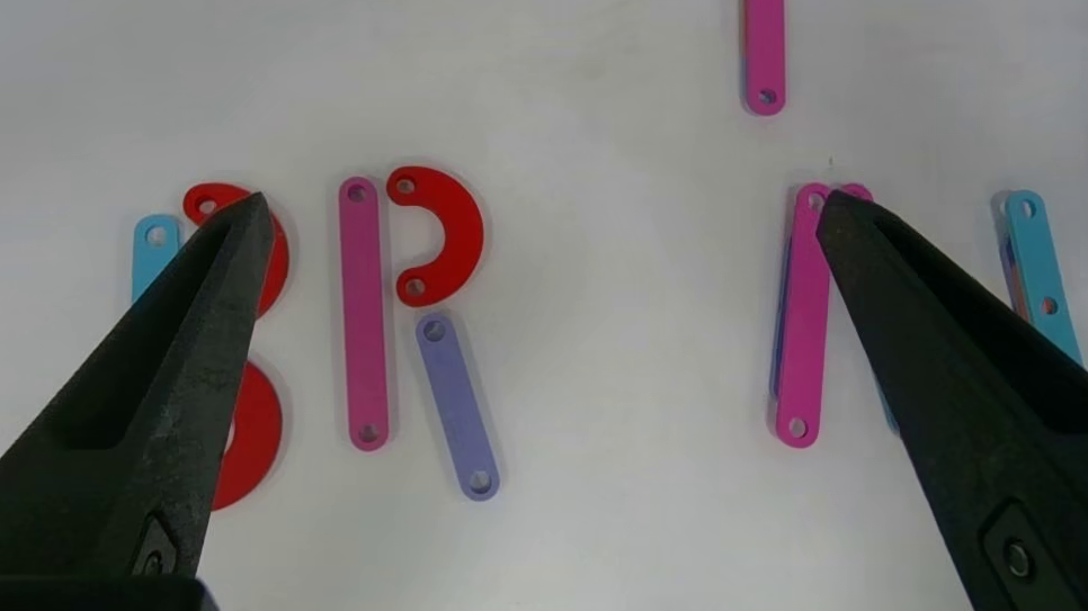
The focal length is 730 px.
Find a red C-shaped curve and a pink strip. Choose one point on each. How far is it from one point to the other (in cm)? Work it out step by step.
Red C-shaped curve: pixel (420, 187), depth ~ 35.9 cm
Pink strip: pixel (360, 241), depth ~ 34.9 cm
Gap across the image ~ 3.8 cm
Depth gap = 35.9 - 34.9 = 1.0 cm
Total distance = sqrt(gap across the image**2 + depth gap**2) = sqrt(3.8**2 + 1.0**2) = 3.9 cm
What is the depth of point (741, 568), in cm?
32.9
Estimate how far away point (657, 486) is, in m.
0.335
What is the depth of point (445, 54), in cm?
38.2
